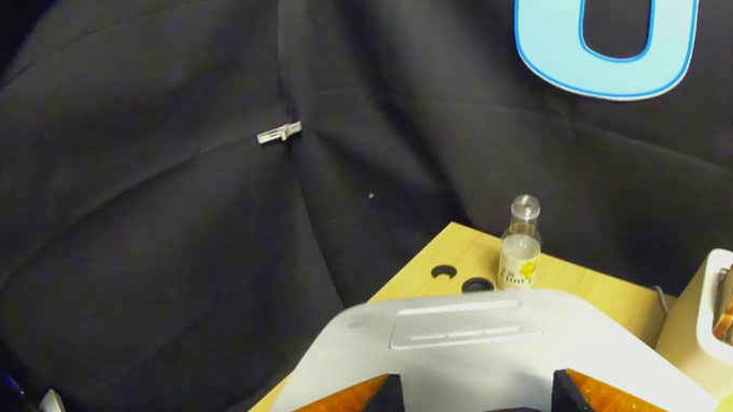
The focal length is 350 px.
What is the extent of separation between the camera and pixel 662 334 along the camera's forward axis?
321 millimetres

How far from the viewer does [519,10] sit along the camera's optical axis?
1.368 feet

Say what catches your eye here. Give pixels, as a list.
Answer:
- lid [484, 335]

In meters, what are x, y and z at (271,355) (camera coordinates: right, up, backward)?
(-0.316, -0.482, -0.910)

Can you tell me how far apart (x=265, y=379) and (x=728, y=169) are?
1.262 metres

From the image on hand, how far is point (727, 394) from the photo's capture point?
0.164 m

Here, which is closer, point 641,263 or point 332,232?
point 641,263

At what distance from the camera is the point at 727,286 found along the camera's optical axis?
20.8cm

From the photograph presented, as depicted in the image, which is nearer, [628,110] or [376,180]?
[628,110]

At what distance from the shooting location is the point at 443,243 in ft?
2.128

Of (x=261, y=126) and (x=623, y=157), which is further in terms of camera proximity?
(x=261, y=126)

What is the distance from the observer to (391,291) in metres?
0.564

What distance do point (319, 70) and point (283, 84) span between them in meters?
0.092

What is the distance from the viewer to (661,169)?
1.237 ft

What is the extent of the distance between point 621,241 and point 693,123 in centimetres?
27.6

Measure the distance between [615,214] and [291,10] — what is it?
0.802 metres

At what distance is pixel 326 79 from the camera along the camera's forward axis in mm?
698

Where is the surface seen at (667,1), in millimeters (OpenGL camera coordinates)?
(371, 353, -252)
